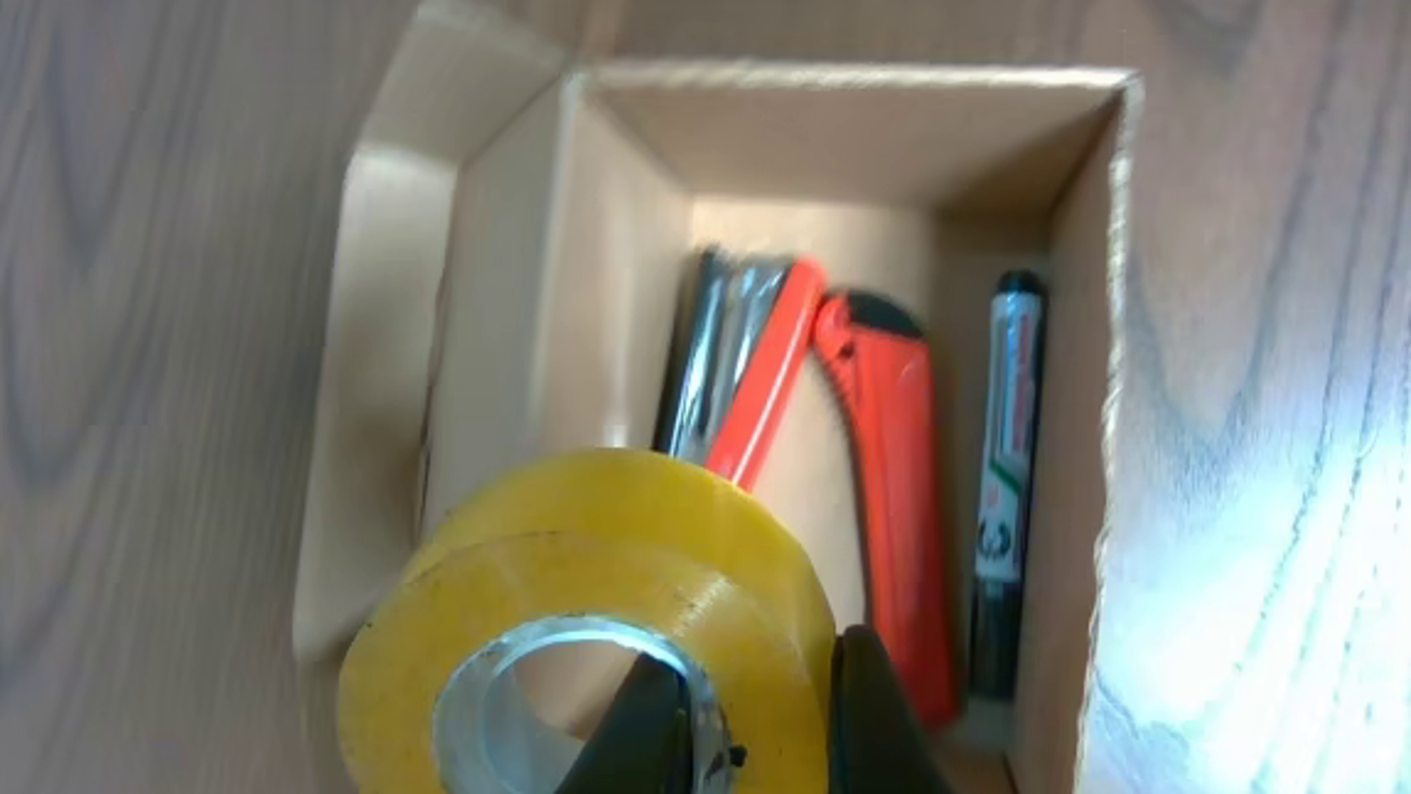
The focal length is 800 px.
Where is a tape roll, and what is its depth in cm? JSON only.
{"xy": [610, 542], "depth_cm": 7.7}
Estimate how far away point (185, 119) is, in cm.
35.5
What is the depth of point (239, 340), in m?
0.340
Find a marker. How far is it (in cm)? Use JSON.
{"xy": [1018, 288], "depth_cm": 26.0}
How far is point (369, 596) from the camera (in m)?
0.318
